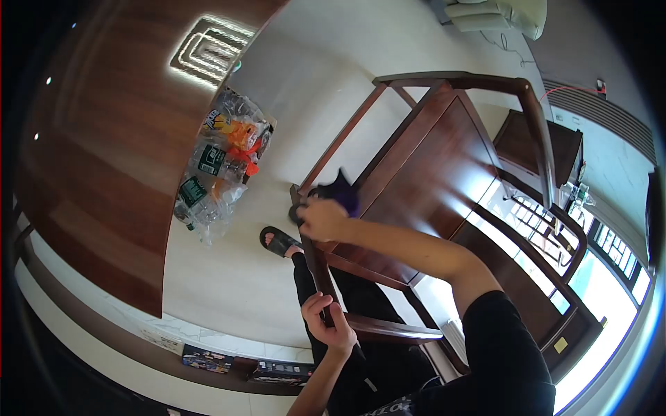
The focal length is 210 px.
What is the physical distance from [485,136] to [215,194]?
0.801 m

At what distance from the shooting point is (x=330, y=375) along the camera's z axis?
1.110 feet

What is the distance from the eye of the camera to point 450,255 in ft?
1.037

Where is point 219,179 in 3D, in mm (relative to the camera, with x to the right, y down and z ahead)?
(-286, -97, 451)

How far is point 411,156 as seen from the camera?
499mm

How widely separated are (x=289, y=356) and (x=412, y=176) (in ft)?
5.596

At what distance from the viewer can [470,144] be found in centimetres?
53.9

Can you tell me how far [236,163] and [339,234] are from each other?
0.965 feet

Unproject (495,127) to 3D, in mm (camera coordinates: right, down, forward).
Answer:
(1047, -619, 1027)

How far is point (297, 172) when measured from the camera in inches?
34.51

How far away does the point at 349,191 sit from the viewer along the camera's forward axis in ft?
1.610

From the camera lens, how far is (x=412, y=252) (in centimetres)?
33.8

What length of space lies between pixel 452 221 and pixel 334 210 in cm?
48.6

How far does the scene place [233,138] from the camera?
16.23 inches

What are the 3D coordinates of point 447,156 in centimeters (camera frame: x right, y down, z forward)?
(31.4, -18.4, 53.7)

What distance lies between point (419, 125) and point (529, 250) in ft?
1.696

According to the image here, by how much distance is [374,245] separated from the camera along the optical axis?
1.259ft
